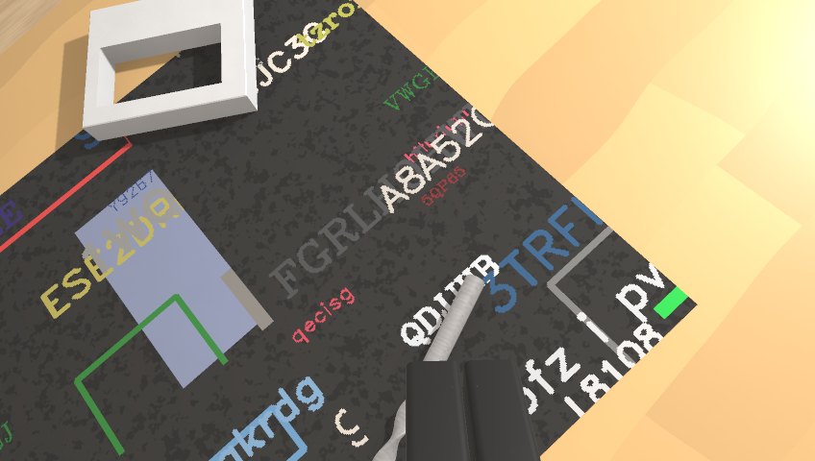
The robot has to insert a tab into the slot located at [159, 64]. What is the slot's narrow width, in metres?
0.04
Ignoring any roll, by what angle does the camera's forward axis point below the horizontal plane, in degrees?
68
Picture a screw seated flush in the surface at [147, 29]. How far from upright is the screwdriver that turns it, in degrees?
0
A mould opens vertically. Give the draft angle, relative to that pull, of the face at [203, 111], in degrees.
0
